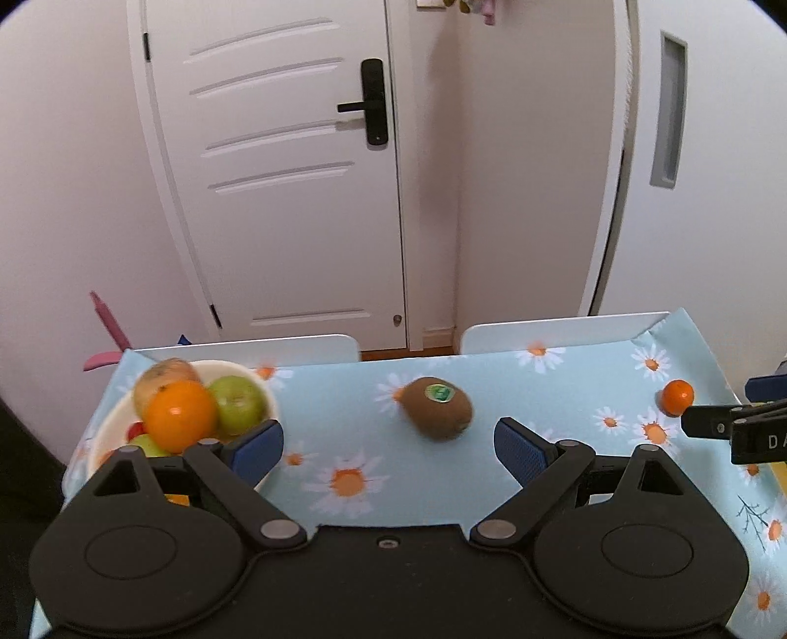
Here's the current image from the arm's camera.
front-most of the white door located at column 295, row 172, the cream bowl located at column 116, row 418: The cream bowl.
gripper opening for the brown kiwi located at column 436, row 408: 4.9 centimeters.
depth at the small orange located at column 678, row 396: 27.6 centimeters.
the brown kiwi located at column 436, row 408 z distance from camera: 28.7 centimeters.
